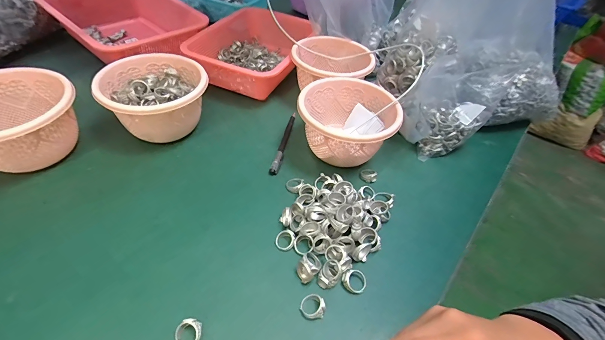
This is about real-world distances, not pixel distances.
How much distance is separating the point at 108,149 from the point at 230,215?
216 mm

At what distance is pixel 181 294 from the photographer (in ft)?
1.03

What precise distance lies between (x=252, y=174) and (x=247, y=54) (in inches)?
11.93

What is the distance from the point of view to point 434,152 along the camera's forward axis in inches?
19.25

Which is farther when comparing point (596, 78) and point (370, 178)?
point (596, 78)

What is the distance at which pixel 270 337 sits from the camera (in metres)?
0.29

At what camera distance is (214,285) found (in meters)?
0.32

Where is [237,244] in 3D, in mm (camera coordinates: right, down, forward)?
(-78, 90, 355)

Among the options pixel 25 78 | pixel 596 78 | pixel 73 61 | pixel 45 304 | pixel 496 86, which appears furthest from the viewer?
pixel 596 78

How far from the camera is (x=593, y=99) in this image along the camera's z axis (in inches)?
62.19

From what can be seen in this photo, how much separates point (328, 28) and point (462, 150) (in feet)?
1.11

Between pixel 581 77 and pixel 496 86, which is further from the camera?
pixel 581 77

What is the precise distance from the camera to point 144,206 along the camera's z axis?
373 millimetres

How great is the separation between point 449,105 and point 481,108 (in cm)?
4.8

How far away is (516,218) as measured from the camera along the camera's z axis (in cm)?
141.5

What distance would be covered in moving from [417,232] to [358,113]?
21.6 centimetres

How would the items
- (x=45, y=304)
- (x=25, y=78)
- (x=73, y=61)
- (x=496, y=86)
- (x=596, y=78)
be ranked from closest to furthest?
(x=45, y=304)
(x=25, y=78)
(x=496, y=86)
(x=73, y=61)
(x=596, y=78)

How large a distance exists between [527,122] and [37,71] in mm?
826

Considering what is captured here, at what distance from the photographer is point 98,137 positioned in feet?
1.48

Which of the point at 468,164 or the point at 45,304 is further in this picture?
the point at 468,164

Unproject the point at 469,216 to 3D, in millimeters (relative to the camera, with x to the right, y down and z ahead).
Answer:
(237, 66, 418)

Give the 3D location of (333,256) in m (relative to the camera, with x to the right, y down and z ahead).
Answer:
(0.036, 0.102, 0.346)

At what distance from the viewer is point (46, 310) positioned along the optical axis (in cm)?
29.5
